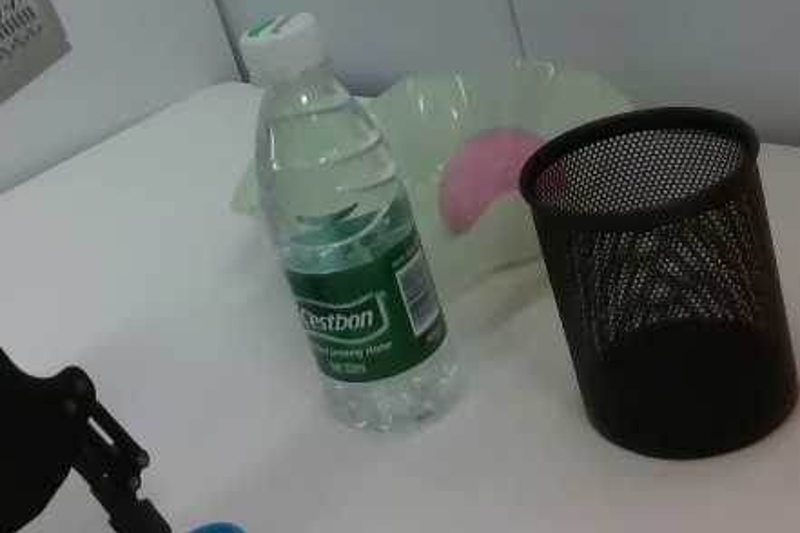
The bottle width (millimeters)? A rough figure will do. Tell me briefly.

The real-world width of the bottle is close to 58 millimeters.

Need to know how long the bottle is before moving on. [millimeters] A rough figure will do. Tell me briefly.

End to end, the bottle spans about 180 millimeters.

